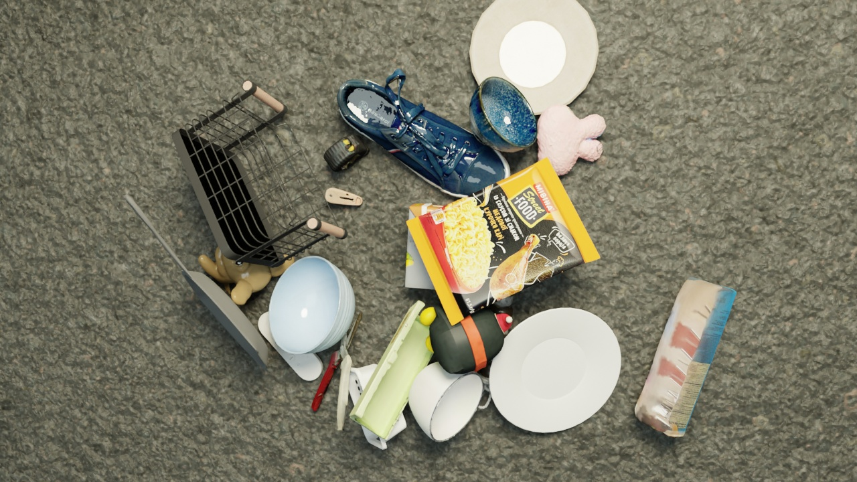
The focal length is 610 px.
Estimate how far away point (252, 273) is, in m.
0.917
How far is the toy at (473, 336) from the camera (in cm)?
87.4
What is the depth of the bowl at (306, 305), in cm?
95.1
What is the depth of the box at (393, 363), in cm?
90.8
